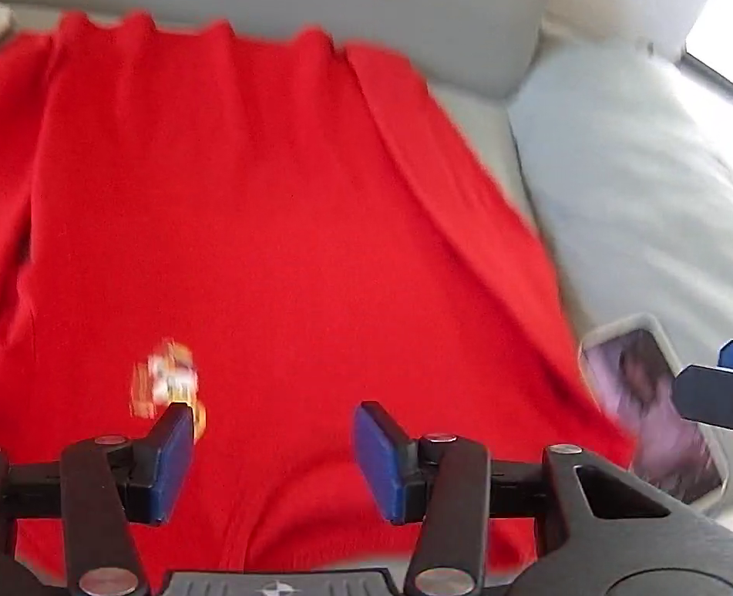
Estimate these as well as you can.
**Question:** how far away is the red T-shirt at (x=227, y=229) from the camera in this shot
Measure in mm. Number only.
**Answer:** 373

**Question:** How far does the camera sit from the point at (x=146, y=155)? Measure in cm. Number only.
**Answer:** 39.3

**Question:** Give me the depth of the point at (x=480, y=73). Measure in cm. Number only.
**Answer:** 65.2

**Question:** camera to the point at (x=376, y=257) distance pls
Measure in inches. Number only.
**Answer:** 16.0

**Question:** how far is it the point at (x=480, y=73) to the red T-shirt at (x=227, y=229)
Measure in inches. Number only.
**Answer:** 16.9

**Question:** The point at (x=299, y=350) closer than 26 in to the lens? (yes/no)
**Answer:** Yes.

